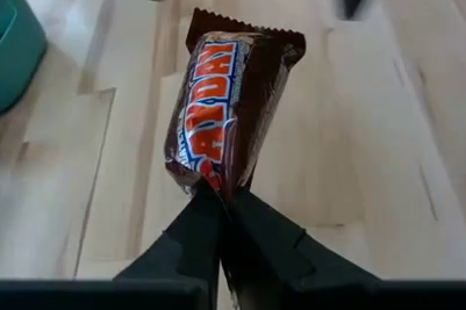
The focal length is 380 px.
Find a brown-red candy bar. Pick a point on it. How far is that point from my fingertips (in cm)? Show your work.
Where the fingertips would meet: at (224, 201), depth ≈ 11.0 cm
Brown-red candy bar: at (227, 109), depth ≈ 10.8 cm
Ahead = object depth - fingertip depth = 10.8 - 11.0 = -0.2 cm
Right of the fingertips ≈ 0.1 cm
Down from the fingertips ≈ -2.7 cm
Total distance = √(ahead² + right² + down²) = √((-0.2)² + 0.1² + (-2.7)²) = 2.7 cm
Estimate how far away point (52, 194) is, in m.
0.286
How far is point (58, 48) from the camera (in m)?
0.402
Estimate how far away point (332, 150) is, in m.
0.229
